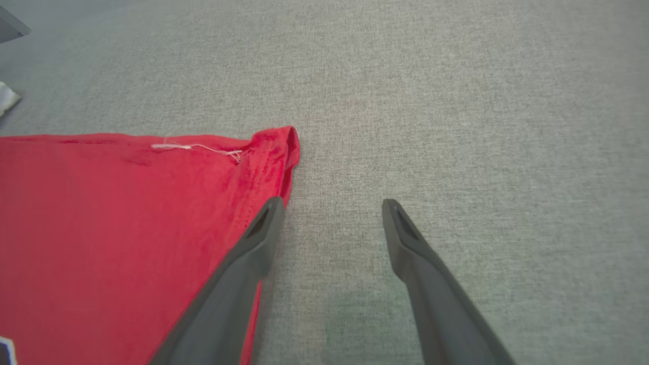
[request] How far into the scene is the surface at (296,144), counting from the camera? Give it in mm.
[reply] 136 mm
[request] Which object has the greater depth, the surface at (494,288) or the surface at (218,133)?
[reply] The surface at (218,133)
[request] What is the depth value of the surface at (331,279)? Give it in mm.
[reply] 118 mm
